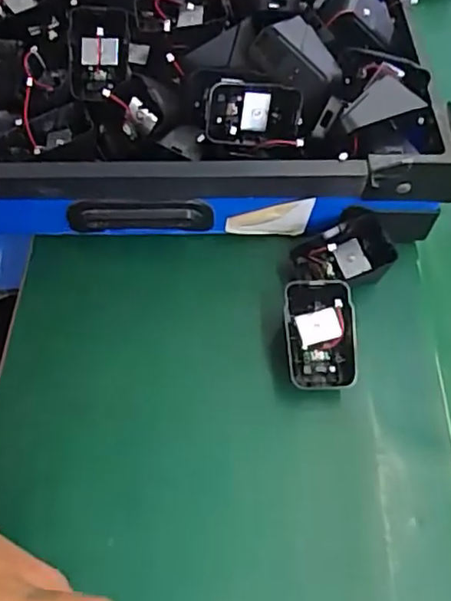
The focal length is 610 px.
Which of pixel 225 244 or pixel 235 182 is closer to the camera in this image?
pixel 235 182

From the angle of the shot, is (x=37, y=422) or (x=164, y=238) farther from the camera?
(x=164, y=238)

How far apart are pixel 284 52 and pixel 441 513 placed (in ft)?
1.063

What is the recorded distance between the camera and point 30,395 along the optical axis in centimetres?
42.4

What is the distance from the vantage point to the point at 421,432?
0.419m

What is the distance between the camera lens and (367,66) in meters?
0.447

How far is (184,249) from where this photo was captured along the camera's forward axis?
462mm

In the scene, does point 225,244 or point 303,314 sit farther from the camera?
point 225,244

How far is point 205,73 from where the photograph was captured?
16.90 inches

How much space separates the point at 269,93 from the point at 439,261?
7.85 inches

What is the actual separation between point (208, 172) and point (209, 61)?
0.350ft

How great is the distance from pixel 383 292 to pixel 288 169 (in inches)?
5.00

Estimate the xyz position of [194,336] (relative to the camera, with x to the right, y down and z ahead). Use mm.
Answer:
(-22, 25, 439)

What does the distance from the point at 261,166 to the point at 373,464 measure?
20.0cm

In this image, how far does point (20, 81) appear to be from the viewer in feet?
1.376

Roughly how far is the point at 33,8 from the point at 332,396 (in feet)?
1.205

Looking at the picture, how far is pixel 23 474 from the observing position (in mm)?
407

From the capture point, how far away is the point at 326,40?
1.470 ft

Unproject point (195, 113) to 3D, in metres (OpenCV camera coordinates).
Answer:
(-0.022, -0.140, 0.442)

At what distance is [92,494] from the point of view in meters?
0.407

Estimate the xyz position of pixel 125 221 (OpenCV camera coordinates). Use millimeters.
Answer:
(-73, -58, 436)
